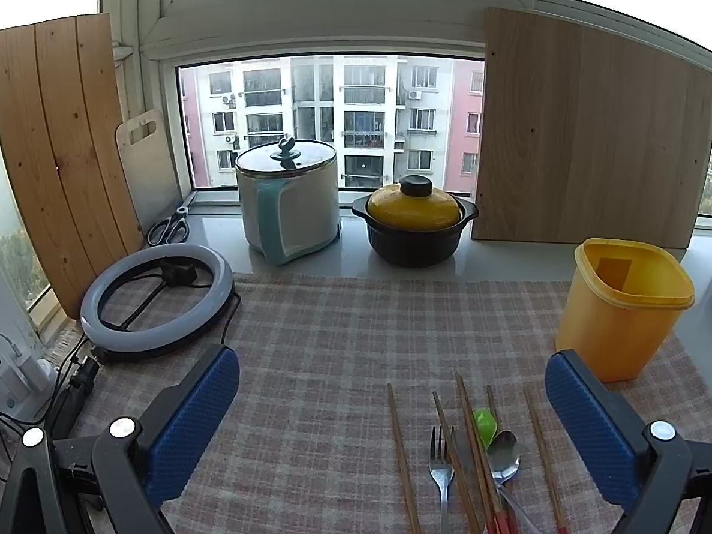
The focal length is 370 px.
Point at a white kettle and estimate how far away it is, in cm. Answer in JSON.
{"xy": [285, 181], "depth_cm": 50.4}
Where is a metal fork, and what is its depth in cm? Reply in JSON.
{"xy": [441, 471], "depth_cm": 29.4}
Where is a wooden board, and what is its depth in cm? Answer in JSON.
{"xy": [598, 125], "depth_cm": 56.3}
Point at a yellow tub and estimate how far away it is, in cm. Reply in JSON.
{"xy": [628, 295], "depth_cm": 29.8}
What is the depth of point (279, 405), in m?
0.35
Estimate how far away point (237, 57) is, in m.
0.60
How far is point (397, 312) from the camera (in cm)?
48.6
